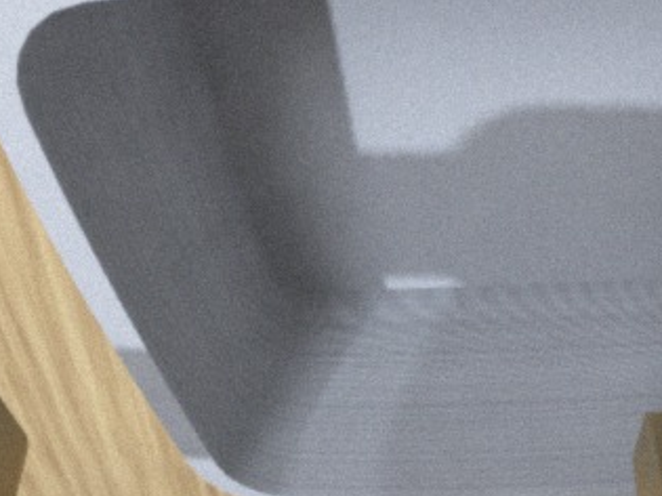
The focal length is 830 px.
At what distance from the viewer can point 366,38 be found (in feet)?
0.516

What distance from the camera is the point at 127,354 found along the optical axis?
141 millimetres

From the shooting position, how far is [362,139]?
17.6 cm

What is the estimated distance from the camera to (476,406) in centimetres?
18.1
